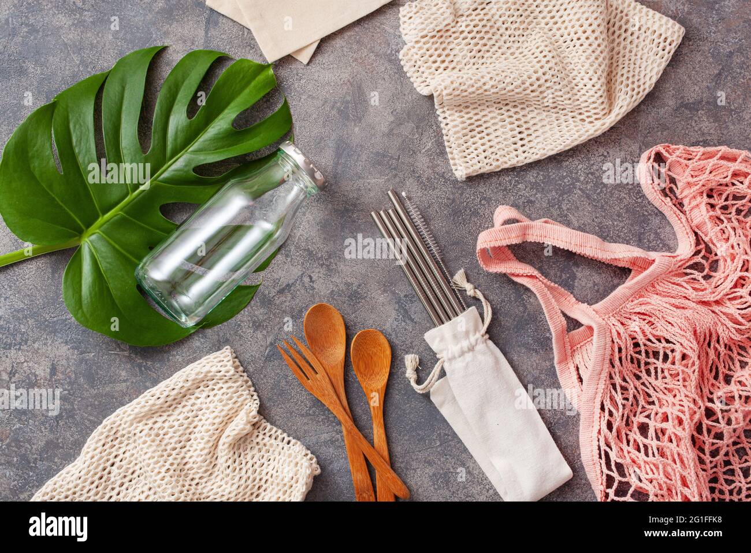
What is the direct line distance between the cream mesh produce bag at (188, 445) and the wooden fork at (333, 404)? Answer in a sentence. It comes to 14.2 cm.
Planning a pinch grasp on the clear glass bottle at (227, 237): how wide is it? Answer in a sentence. I'd estimate 7.5 cm.
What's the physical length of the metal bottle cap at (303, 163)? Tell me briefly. Around 5.1 cm long.
